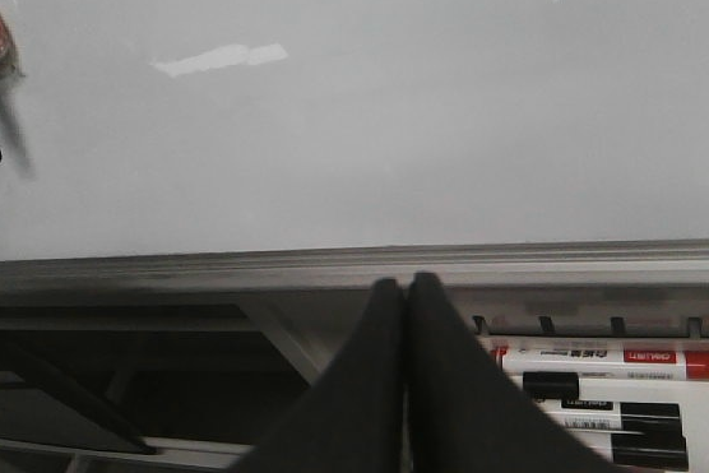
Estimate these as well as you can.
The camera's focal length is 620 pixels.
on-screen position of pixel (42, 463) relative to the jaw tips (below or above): Below.
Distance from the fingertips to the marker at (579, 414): 27.7 cm.
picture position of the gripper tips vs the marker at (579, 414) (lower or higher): Higher.
